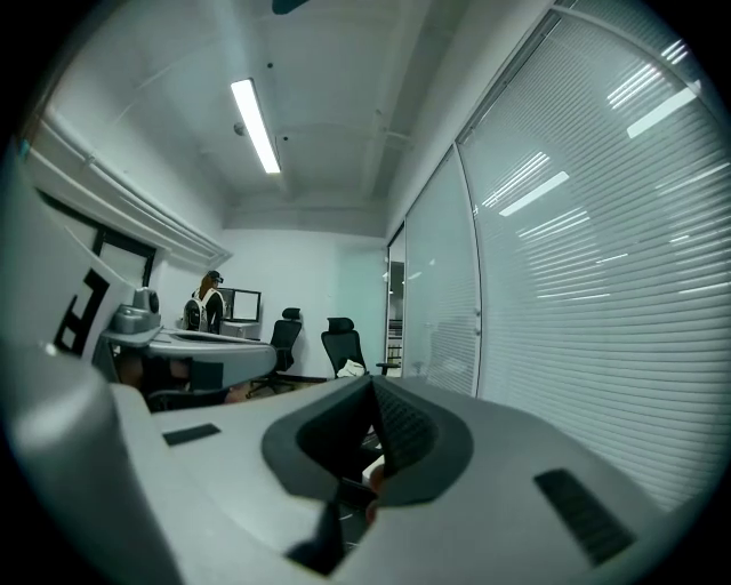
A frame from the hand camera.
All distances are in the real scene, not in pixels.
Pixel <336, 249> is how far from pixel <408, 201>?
Estimated: 1.50 m.
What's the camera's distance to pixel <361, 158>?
The camera is 2.32 m from pixel <361, 158>.
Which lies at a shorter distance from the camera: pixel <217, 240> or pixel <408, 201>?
I'd say pixel <408, 201>.
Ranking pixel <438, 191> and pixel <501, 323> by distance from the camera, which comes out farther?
Pixel <438, 191> is deeper.
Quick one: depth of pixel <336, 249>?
Estimated at 2.91 m.
